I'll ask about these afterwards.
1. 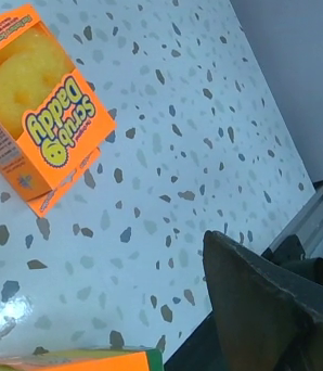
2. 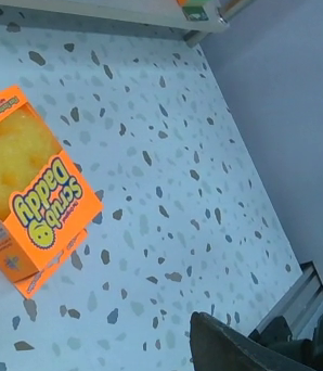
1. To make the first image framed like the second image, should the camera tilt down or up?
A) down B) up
B)
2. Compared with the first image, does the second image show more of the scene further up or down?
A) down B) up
B)
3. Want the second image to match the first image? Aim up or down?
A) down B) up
A)
